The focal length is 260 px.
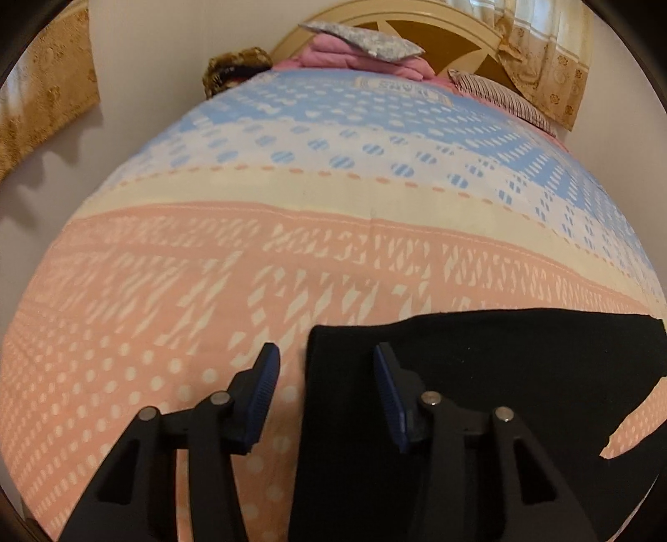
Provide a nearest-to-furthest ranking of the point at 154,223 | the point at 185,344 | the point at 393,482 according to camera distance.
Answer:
1. the point at 393,482
2. the point at 185,344
3. the point at 154,223

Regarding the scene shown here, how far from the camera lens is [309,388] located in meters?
0.122

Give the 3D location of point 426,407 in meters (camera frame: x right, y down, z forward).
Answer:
(0.032, 0.040, 0.071)

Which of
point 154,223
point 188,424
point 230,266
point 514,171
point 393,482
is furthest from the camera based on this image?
point 514,171

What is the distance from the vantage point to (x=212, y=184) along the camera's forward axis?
0.234 metres

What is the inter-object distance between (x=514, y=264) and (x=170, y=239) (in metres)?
0.316

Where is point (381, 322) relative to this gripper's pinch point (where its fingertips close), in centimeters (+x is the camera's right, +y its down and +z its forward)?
(3.5, -1.0, 2.7)

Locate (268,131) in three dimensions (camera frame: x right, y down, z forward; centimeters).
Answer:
(-8.5, -22.0, 31.5)

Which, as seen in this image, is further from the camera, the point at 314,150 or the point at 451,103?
the point at 451,103

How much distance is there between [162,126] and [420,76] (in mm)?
1321

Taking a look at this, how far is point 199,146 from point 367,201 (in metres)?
0.257

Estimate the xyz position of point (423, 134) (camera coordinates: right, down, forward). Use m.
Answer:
(0.160, -0.245, 0.348)

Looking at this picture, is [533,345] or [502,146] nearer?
[533,345]

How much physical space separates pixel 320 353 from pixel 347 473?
0.066 meters

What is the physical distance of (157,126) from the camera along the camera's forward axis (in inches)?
37.32

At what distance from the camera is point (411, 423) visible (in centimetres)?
6.7

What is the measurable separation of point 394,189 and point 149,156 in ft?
1.213

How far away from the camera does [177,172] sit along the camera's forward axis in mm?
251

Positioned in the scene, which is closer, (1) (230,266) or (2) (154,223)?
(1) (230,266)

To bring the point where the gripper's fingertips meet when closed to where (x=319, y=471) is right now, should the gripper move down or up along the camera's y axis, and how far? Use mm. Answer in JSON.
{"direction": "down", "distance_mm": 54}

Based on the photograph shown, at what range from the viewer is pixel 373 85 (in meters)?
0.587

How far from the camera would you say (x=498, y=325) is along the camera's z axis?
150mm

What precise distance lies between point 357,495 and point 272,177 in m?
0.266

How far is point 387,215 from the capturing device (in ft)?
0.710

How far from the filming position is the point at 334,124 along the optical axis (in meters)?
0.340

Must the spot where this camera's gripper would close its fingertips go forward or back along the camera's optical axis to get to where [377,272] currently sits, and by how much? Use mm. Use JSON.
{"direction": "forward", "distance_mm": 49}

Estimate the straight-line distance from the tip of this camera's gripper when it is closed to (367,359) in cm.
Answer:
2.3
